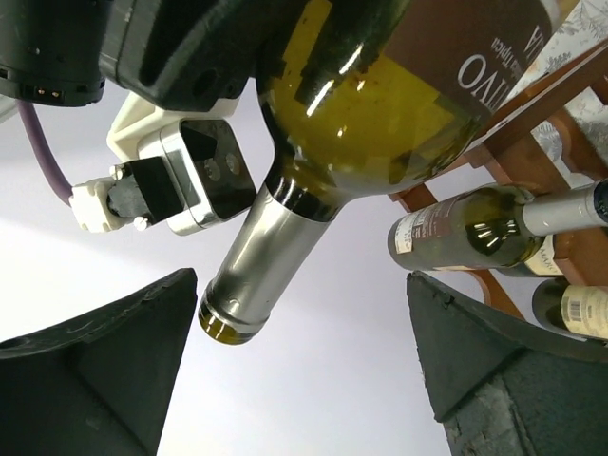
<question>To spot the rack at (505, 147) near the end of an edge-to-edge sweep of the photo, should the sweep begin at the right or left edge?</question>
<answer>Left</answer>
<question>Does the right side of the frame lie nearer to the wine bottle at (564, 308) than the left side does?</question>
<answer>Yes</answer>
